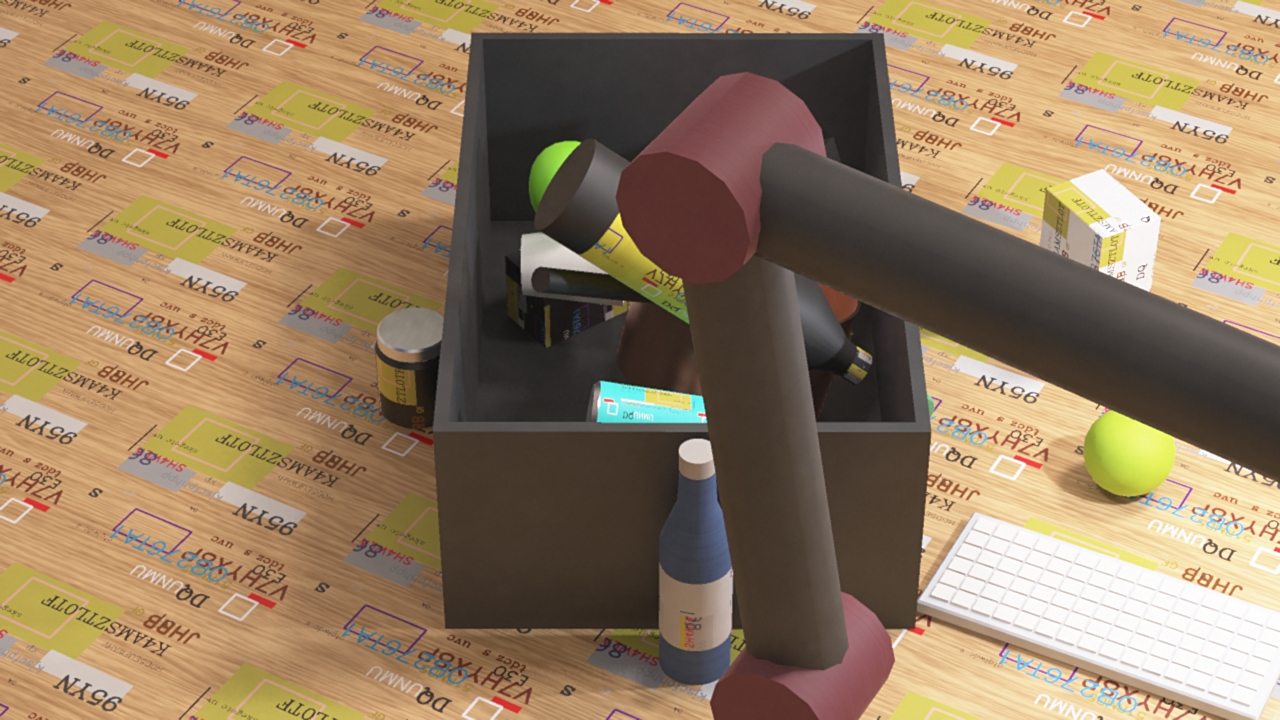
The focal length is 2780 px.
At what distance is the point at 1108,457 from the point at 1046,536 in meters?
0.09

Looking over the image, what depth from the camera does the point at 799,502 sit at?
6.389 feet

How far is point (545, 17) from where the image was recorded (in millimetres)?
3133

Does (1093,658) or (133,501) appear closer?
(1093,658)

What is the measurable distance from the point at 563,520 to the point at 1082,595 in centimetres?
45.4

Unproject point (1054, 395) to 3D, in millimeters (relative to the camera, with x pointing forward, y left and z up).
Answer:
(2608, -389, -33)

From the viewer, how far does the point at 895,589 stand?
2.33 meters

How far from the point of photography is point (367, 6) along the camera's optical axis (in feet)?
10.34

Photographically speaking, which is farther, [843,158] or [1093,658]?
[843,158]

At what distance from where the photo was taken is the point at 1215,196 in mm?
2859

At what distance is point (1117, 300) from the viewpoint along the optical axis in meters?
1.71

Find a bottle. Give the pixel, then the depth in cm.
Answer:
(695, 576), 223.5 cm

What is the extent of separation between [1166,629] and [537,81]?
2.721ft

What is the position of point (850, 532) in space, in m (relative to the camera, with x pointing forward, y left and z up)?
(2.294, -0.174, -0.142)

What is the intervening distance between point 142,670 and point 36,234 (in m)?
0.65

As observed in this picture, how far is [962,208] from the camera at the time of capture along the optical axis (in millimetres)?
2844

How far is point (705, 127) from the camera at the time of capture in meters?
1.80

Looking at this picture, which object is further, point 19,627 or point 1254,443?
point 19,627
